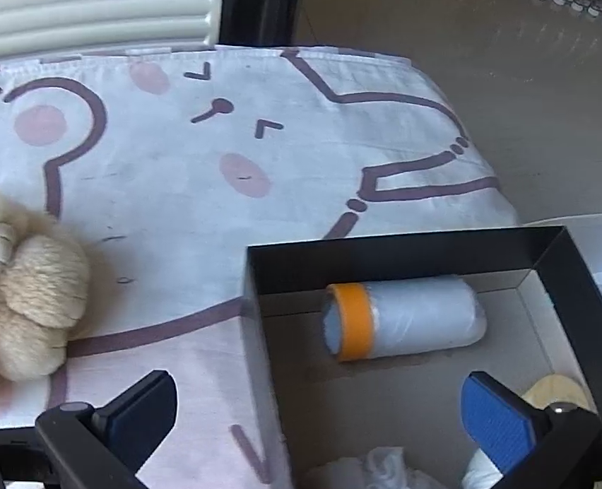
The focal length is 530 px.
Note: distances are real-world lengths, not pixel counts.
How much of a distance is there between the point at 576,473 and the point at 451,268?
0.24m

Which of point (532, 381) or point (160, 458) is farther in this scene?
point (532, 381)

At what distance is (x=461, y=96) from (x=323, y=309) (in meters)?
0.61

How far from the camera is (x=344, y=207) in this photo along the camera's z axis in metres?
0.37

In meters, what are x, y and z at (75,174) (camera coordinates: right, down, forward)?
(-0.162, -0.050, 0.354)

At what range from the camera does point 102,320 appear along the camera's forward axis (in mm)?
289

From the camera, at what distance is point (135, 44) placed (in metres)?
0.44

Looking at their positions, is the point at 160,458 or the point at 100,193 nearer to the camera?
the point at 160,458

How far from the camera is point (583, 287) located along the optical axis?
0.28 m

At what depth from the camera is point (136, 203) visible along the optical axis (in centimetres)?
34.5

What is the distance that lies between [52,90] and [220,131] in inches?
6.01

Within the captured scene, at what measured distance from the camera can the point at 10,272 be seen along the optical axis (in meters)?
0.24

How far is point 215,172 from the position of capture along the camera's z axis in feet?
1.22

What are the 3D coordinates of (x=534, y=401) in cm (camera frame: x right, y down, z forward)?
(13.1, 8.8, 26.8)

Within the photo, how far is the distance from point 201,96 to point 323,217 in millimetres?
152

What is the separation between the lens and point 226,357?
0.29 meters

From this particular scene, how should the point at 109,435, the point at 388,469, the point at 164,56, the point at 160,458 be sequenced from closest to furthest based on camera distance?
the point at 109,435
the point at 388,469
the point at 160,458
the point at 164,56

